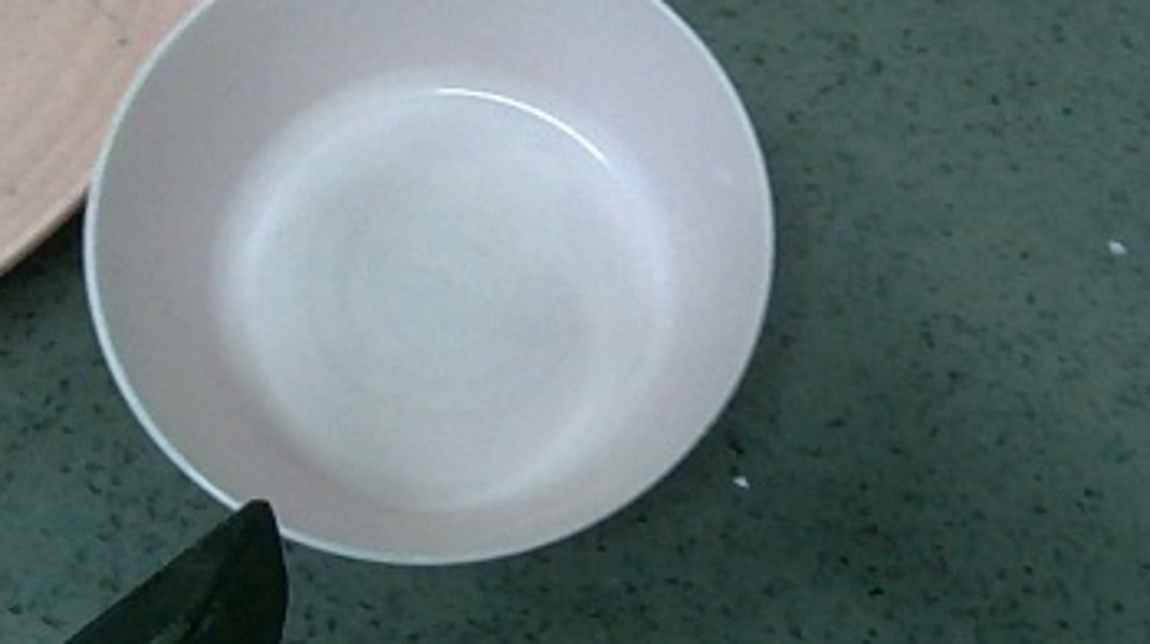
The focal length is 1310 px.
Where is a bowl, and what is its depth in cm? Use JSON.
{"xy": [432, 211], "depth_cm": 26.8}
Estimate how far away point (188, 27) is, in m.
0.239
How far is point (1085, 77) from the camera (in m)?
0.306
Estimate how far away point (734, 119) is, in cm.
24.3
